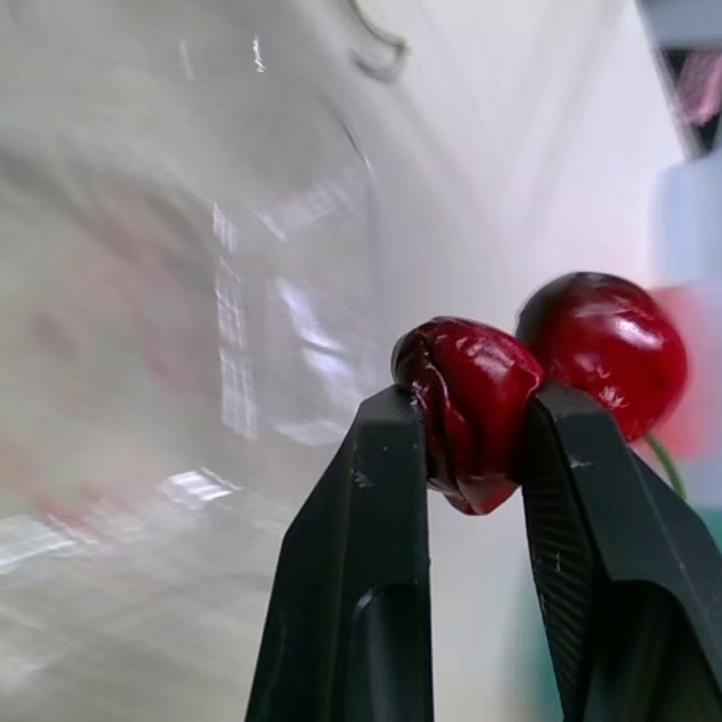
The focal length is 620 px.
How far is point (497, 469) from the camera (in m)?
0.087
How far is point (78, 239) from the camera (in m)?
0.209
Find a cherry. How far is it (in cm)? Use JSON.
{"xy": [469, 374], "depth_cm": 8.6}
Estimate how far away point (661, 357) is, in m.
0.105
